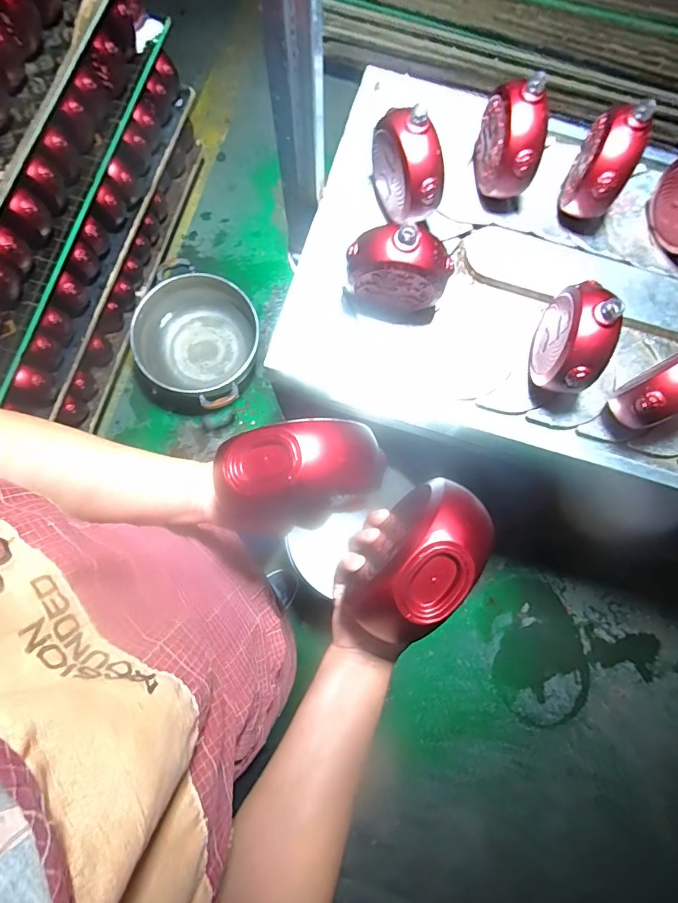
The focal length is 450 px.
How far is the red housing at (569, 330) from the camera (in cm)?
58.6
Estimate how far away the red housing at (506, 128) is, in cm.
62.6
